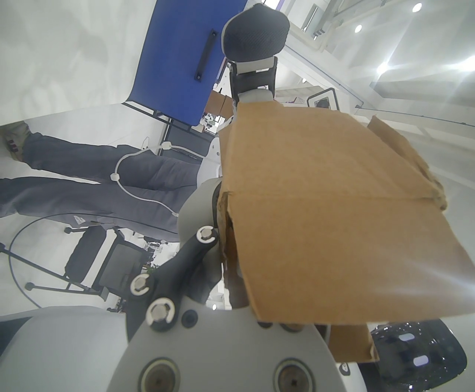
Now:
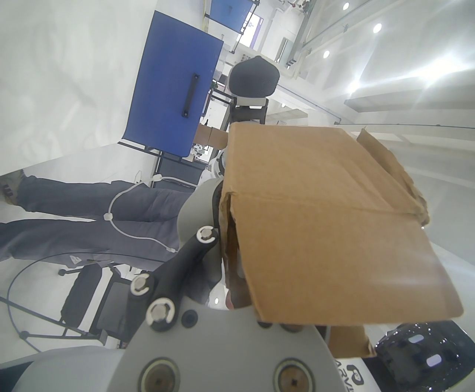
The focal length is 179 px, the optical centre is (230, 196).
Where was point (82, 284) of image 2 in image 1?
[86, 244]
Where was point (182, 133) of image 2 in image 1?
[194, 99]
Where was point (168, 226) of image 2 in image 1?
[172, 195]
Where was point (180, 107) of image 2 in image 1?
[194, 69]
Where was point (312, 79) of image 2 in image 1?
[339, 55]
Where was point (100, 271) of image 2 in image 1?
[104, 232]
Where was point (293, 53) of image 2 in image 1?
[323, 23]
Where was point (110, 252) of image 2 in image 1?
[113, 215]
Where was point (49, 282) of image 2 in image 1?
[55, 238]
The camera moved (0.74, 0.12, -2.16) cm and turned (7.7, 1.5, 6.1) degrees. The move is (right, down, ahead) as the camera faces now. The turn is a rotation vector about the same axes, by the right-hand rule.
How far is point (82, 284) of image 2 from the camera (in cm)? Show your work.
In image 1: (86, 244)
Lens distortion: too large to triangulate
Depth by eye ≈ 107.5 cm
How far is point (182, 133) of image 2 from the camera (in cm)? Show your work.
In image 1: (194, 99)
Lens distortion: small
With the camera's turn undone = (194, 99) rotated by (-7.7, -1.5, -6.1) degrees = (183, 132)
Shift in x = 183 - 182 = 1 px, too small to triangulate
Depth by eye ≈ 62.4 cm
